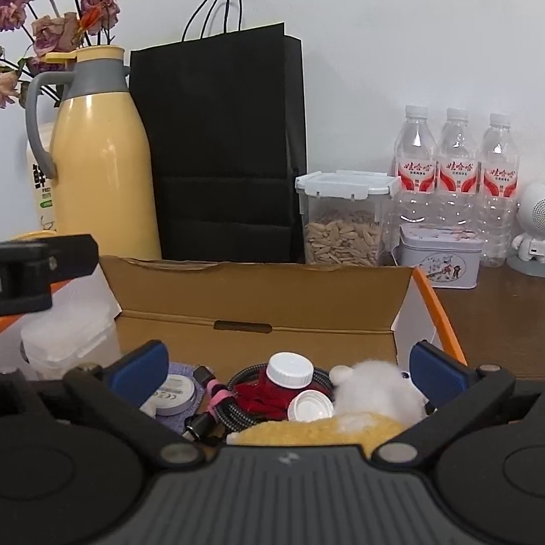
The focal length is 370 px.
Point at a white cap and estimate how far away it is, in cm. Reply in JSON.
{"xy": [290, 370], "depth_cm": 22.7}
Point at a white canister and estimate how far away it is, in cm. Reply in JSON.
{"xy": [449, 255], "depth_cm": 42.9}
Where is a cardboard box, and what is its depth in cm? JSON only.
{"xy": [224, 318], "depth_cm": 36.7}
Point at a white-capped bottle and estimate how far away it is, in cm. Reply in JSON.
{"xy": [499, 151], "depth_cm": 45.2}
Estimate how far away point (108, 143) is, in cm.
37.7
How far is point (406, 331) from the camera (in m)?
0.300
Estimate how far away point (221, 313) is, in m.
0.366
